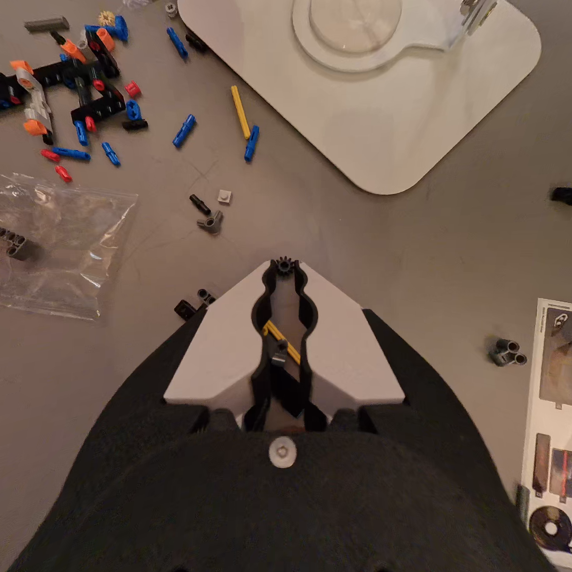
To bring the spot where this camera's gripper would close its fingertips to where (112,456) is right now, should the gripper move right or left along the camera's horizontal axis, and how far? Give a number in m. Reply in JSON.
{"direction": "left", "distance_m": 0.038}

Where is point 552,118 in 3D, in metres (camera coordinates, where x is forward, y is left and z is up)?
(0.163, -0.181, 0.114)

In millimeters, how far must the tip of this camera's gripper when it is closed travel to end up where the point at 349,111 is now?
115

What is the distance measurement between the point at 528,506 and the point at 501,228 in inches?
6.52

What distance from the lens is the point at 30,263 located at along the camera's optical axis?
0.540ft

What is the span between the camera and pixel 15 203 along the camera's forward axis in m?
0.169

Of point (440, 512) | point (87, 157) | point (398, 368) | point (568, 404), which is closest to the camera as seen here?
point (440, 512)

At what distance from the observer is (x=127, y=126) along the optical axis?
0.551 ft

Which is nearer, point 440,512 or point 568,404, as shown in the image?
point 440,512

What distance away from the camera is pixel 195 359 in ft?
0.241

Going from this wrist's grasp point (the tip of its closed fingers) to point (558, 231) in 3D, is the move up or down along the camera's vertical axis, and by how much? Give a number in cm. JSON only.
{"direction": "up", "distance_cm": 2.0}

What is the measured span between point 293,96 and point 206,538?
0.713ft

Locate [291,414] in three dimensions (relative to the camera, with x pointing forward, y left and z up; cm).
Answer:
(15.1, -0.4, -8.1)

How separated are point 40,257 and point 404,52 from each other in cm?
28.9

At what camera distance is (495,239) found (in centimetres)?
15.7

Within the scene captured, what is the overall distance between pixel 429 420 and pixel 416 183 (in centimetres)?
15.5

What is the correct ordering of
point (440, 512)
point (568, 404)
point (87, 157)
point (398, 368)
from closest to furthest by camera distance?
point (440, 512) → point (398, 368) → point (568, 404) → point (87, 157)

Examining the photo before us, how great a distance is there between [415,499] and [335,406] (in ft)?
0.091

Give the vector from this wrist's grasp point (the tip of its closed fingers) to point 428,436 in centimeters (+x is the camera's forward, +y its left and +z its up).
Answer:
(-9.7, -3.3, -5.0)

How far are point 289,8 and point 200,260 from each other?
19.3 cm

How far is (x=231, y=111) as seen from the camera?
172 mm

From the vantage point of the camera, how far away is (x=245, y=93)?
173mm

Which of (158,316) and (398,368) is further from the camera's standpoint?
(158,316)

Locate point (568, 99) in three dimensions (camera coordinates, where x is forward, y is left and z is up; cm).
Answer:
(16.4, -19.3, 12.8)

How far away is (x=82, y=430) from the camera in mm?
154

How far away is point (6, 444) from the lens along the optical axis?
154mm

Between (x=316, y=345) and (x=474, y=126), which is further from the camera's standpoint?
(x=474, y=126)
